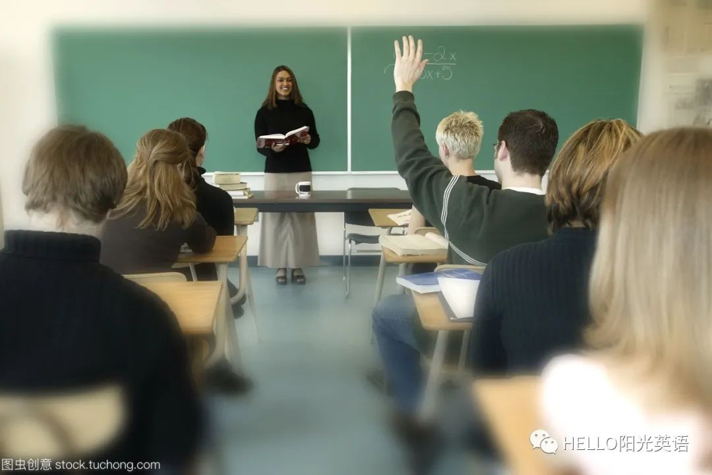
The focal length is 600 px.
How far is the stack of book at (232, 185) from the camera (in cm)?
414.5
